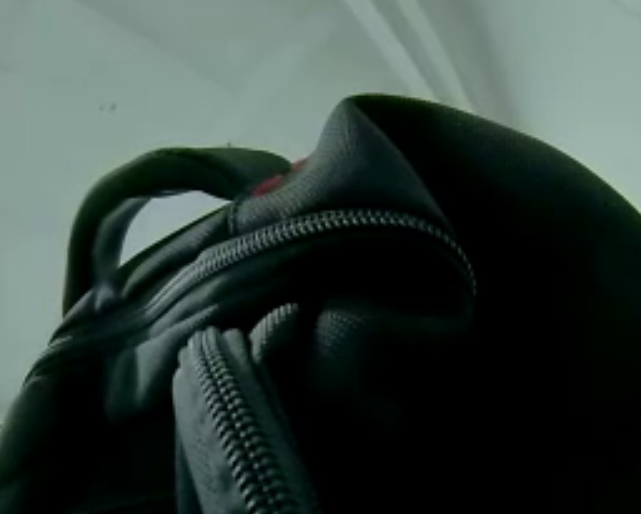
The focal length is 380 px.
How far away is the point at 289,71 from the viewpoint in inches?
87.64

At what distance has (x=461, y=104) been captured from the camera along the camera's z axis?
2.060 meters

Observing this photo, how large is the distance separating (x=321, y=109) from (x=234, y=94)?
0.566 m

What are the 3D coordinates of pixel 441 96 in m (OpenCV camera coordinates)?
(0.623, -0.866, 2.022)

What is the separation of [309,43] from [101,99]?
1.123 meters

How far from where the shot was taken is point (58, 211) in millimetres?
2174

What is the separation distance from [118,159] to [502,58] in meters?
2.101

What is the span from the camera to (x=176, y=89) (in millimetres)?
2034

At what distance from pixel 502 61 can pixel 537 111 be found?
31.2 cm

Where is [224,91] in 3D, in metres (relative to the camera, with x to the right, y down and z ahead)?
(-0.522, -0.944, 2.160)

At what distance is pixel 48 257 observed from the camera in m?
2.336

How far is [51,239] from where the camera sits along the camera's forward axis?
7.426 feet

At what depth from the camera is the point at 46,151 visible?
1.916 metres

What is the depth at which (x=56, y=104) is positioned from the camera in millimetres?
1789

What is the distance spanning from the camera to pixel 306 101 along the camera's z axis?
2414 millimetres

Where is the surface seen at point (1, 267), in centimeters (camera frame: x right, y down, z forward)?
(-215.9, -8.7, 219.5)
